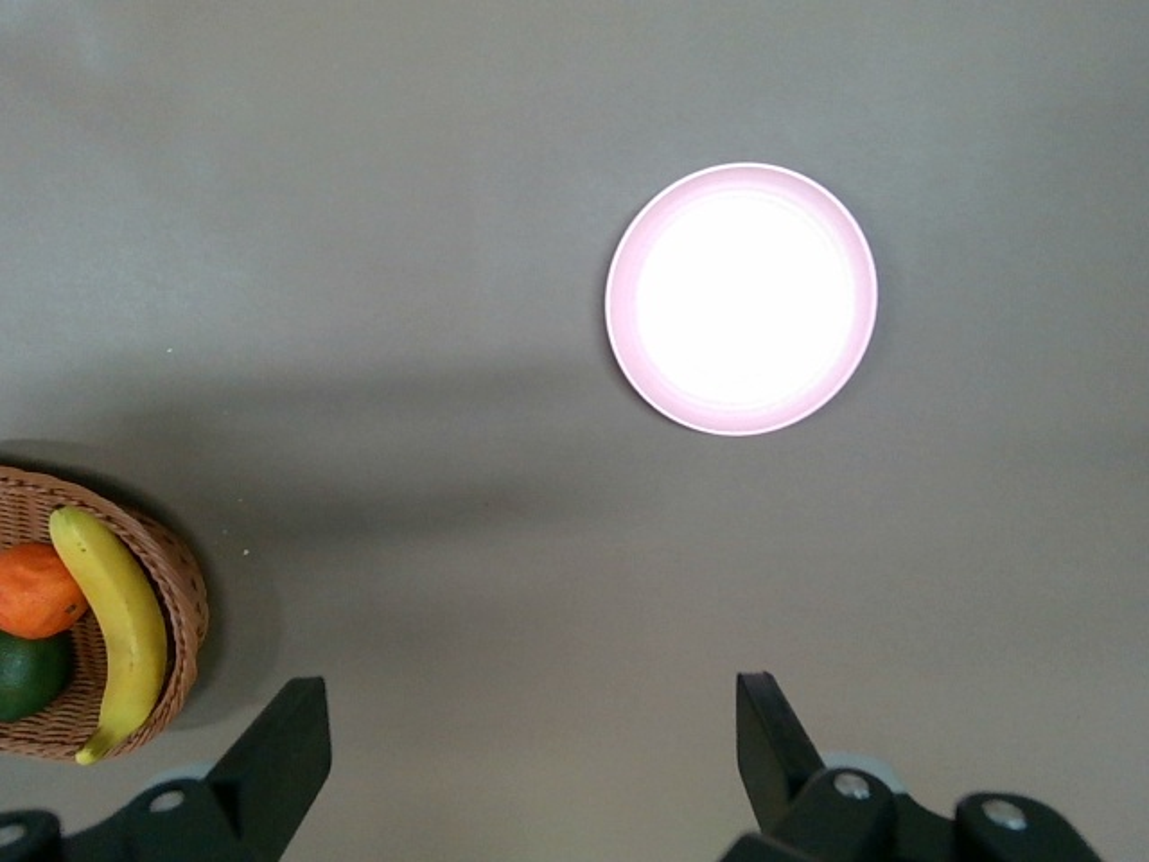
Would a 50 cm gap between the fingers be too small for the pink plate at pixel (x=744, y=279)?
No
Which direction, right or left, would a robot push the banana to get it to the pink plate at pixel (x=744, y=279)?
right
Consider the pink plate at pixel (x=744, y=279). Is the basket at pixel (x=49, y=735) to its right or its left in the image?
left
